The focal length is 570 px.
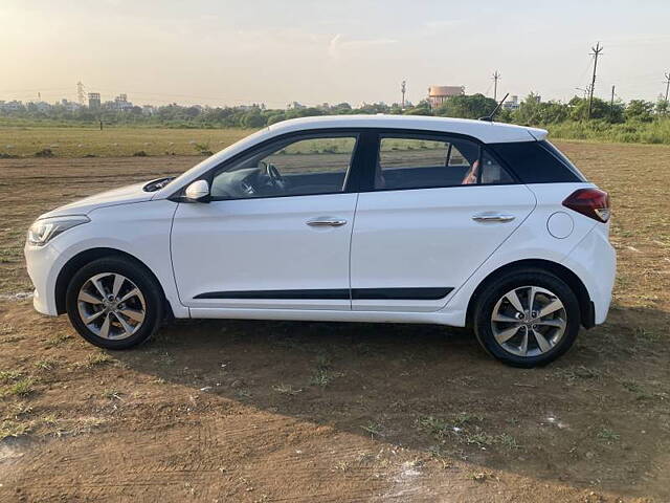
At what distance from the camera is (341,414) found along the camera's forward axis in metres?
3.51

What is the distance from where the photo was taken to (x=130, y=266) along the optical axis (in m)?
4.17

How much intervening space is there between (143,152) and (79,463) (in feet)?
77.5

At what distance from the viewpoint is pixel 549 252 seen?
392 centimetres

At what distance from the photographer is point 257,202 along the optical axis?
407 cm

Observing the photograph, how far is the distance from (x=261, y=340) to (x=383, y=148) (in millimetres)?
1834

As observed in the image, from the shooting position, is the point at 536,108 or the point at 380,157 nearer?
the point at 380,157

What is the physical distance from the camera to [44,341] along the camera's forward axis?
454 cm

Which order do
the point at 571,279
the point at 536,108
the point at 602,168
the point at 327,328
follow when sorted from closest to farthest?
the point at 571,279
the point at 327,328
the point at 602,168
the point at 536,108

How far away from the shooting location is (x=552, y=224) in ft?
12.8

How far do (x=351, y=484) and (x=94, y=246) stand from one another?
259cm

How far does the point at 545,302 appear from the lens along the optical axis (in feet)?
13.1

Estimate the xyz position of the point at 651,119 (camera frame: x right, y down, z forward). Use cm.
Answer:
(3080, -1278, 5497)

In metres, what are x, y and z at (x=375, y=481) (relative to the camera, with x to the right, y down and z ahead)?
(0.20, 1.17, 2.87)

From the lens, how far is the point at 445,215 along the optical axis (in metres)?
3.93

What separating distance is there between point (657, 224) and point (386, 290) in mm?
7345

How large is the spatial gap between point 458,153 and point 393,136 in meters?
0.49

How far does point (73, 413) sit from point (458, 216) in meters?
2.80

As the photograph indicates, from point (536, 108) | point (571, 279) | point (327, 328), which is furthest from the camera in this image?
point (536, 108)

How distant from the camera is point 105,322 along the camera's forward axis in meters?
4.28

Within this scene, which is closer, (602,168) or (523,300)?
(523,300)

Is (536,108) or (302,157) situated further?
(536,108)

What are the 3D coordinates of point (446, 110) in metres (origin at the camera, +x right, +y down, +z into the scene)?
(1.40, -1.77, 7.11)
